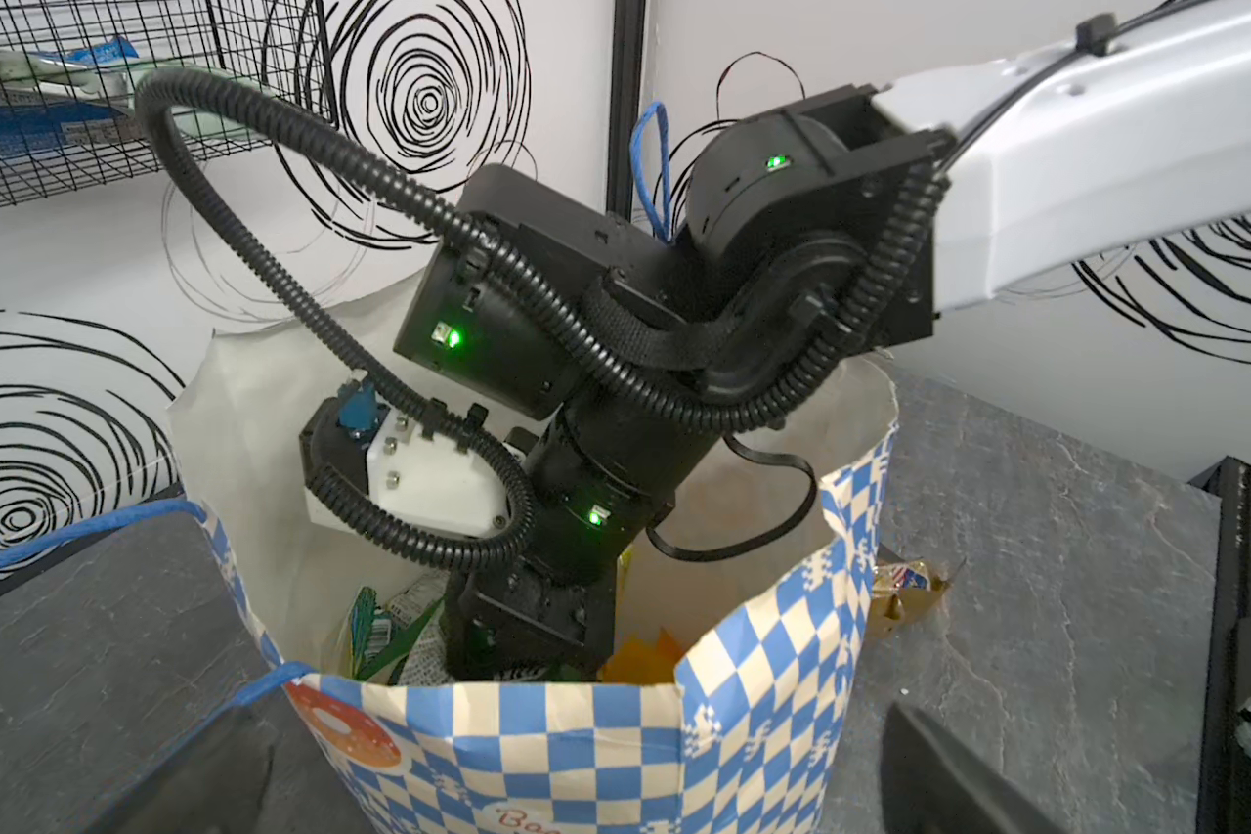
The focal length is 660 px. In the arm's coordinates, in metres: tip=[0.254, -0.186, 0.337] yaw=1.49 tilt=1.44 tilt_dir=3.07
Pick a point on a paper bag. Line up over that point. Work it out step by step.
Paper bag: pixel (571, 808)
Going straight down, the gripper lands: below the image
Error right in the image ≈ 0.000 m
Error up in the image ≈ 0.033 m
Image right, in the arm's axes = (cos(yaw), sin(yaw)) = (cos(1.49), sin(1.49)) = (0.081, 0.997)
Image up, in the arm's axes = (-sin(yaw), cos(yaw)) = (-0.997, 0.081)
Move = error right × image right + error up × image up = 0.000 × (0.081, 0.997) + 0.033 × (-0.997, 0.081) = (-0.033, 0.003) m
Goal = tip + move = (0.254, -0.186) + (-0.033, 0.003) = (0.221, -0.183) m
Length of the move = √((-0.033)² + 0.003²) = 0.033 m
Lined up already (within 0.02 m)? 0.033 ≥ 0.02, so no
